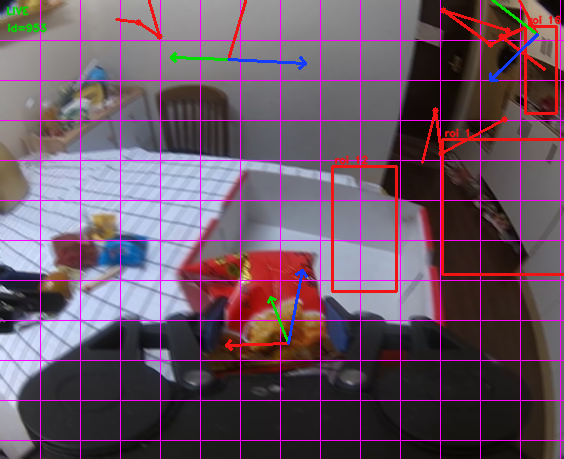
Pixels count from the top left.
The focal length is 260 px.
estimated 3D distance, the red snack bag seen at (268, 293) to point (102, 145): 116 centimeters
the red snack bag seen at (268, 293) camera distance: 13 centimeters
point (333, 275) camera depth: 38 centimeters
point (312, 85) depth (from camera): 100 centimeters
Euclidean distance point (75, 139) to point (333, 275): 103 centimeters
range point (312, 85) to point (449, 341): 117 centimeters
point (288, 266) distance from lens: 15 centimeters
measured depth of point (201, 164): 59 centimeters
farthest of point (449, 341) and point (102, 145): Point (102, 145)
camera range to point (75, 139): 73 centimeters
